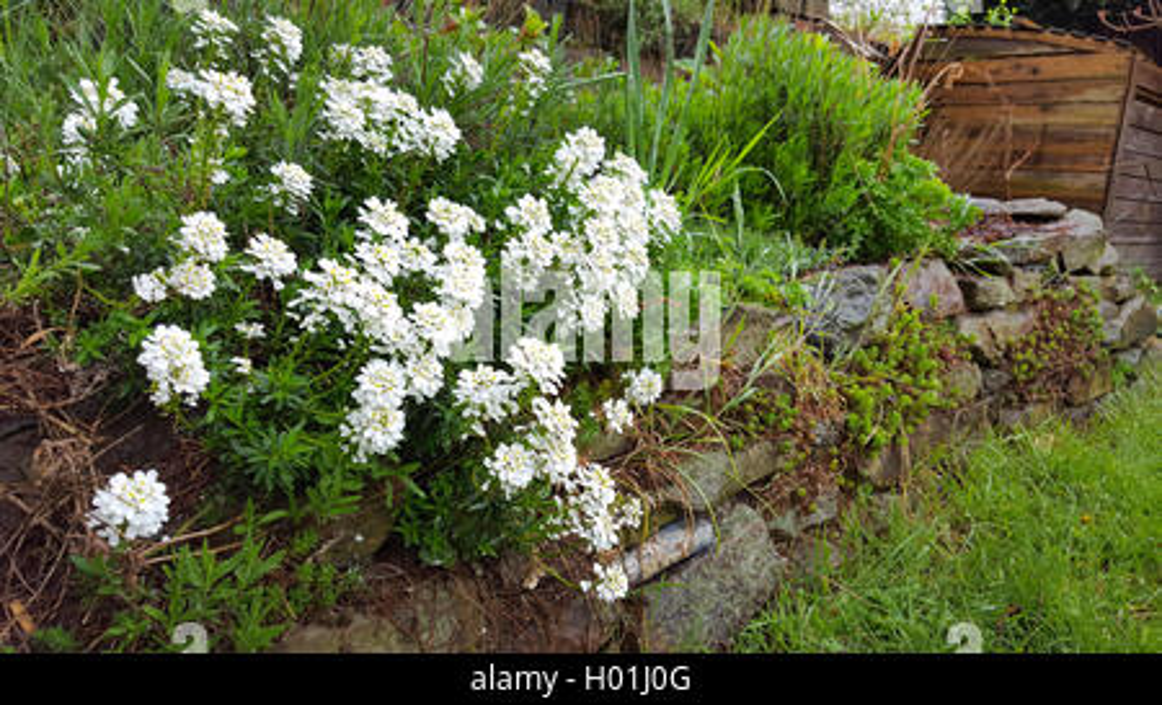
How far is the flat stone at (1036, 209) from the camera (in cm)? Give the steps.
Edge pixels: (1005, 208), (1069, 208)
Actual span ≈ 38.7 cm
Span in pixels = 1069 - 1005 = 64 px
Focal length ≈ 720 px
Depth = focal length · actual span / span in pixels = 720 · 38.7 / 64 = 435.4 cm
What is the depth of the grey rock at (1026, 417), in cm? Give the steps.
Edge pixels: (997, 420), (1054, 411)
Actual span ≈ 28.3 cm
Span in pixels = √((1054 - 997)² + (420 - 411)²) = 58 px
Depth = focal length · actual span / span in pixels = 720 · 28.3 / 58 = 351.3 cm
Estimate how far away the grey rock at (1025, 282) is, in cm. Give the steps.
Edge pixels: (1019, 267), (1019, 302)
Actual span ≈ 18.2 cm
Span in pixels = 302 - 267 = 35 px
Depth = focal length · actual span / span in pixels = 720 · 18.2 / 35 = 374.4 cm
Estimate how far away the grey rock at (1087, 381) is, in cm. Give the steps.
Edge pixels: (1067, 394), (1112, 375)
Actual span ≈ 26.7 cm
Span in pixels = √((1112 - 1067)² + (394 - 375)²) = 49 px
Depth = focal length · actual span / span in pixels = 720 · 26.7 / 49 = 392.3 cm
